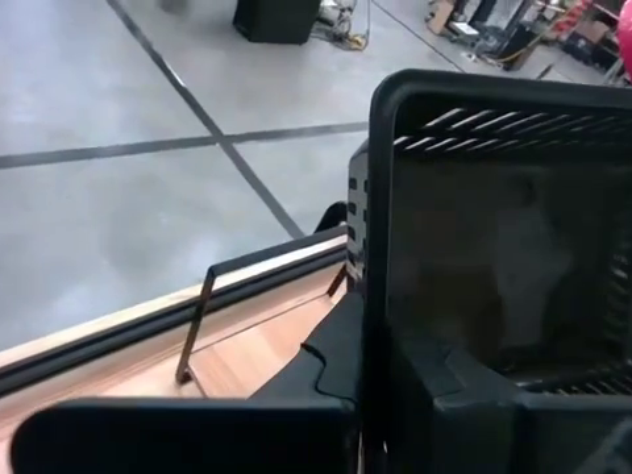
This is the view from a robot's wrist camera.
Along the camera's viewing axis, the spot at (235,393) is 0.42 metres out.
Checking the spot at (184,133) against the spot at (128,242), the farther from the camera turns out to be the spot at (184,133).
The camera is separated from the spot at (277,59) by 3.36 metres.
From the lens, the spot at (411,207) is about 0.17 metres away.
Measured point to point, the spot at (235,393) and the spot at (411,207) are 0.32 metres apart.
The spot at (158,270) lies at roughly 1.61 metres from the camera.
